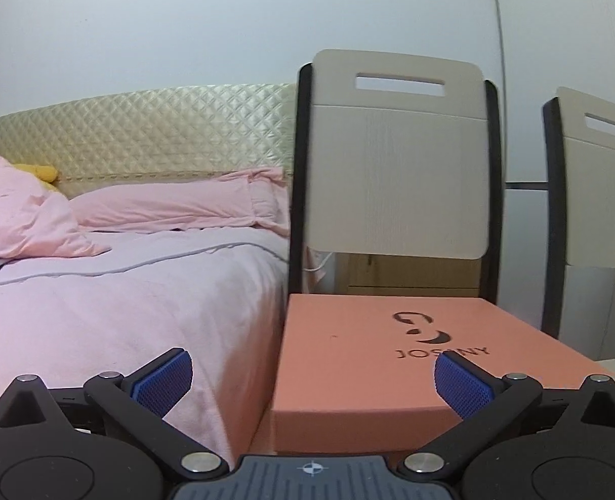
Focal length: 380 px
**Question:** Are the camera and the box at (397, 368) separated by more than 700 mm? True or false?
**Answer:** false

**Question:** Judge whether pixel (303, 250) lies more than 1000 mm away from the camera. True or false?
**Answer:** false

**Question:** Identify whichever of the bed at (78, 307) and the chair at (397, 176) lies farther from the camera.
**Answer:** the chair

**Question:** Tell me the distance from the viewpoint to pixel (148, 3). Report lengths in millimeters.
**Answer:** 1321 mm

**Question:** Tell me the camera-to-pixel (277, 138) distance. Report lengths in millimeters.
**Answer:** 1304 mm

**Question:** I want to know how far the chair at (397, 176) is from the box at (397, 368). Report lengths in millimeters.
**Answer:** 357 mm

